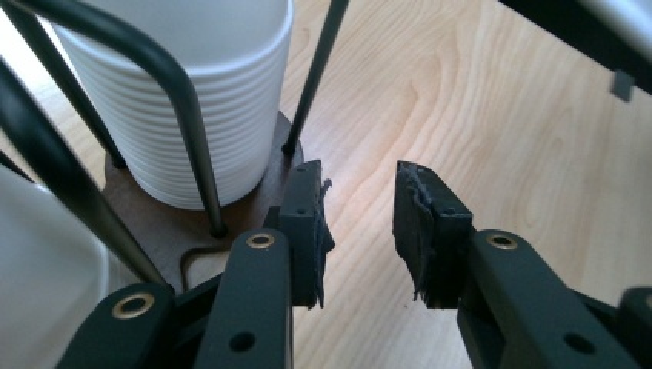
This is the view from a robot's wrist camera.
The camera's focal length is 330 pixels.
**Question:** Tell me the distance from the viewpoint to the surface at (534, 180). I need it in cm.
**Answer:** approx. 25.9 cm

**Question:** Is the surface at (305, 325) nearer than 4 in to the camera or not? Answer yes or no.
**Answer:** no

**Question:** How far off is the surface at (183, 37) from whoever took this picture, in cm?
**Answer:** approx. 8.7 cm

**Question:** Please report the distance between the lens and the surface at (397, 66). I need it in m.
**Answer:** approx. 0.283 m

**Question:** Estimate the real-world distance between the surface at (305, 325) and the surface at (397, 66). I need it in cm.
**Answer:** approx. 21.8 cm

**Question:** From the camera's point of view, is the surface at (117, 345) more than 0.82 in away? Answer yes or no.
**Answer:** yes

